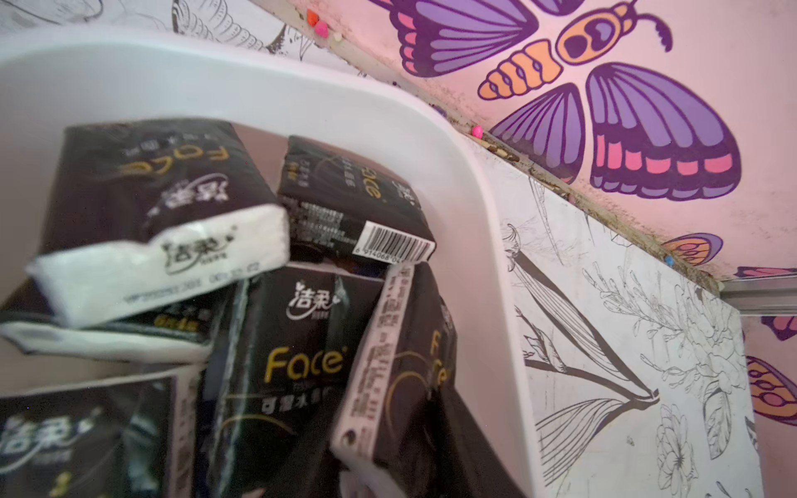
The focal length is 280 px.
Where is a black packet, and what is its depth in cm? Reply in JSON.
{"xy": [167, 222], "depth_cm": 6.7}
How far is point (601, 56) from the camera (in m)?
0.18
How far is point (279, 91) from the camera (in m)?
0.10
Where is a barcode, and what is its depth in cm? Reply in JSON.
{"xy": [386, 244], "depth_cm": 10.7}
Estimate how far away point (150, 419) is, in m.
0.07
